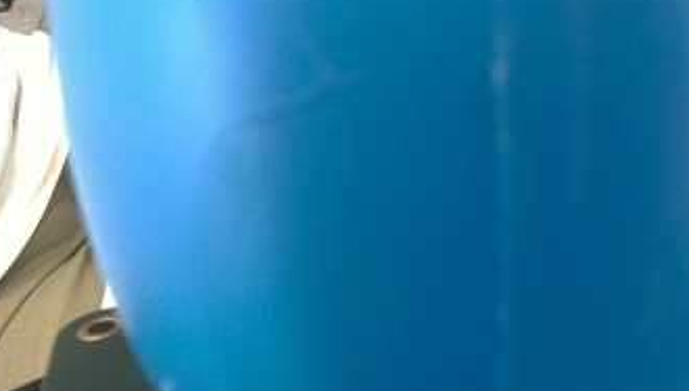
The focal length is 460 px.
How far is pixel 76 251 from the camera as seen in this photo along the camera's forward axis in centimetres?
36.3

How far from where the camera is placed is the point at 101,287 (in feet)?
1.090

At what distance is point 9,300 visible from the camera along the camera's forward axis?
1.009 feet

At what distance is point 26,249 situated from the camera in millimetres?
334

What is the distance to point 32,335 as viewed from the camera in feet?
0.965

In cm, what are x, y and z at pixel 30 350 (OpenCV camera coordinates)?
(-18.9, 9.3, 28.8)

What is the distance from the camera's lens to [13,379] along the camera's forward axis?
278 millimetres

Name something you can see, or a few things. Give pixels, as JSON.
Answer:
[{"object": "blue bottle", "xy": [443, 193]}]

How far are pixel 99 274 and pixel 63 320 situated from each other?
45 millimetres

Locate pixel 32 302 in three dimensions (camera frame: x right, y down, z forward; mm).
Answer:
(-202, 69, 310)

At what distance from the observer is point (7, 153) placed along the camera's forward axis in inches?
13.32

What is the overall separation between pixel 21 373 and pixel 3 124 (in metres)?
0.173

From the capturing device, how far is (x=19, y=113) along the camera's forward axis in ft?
1.171
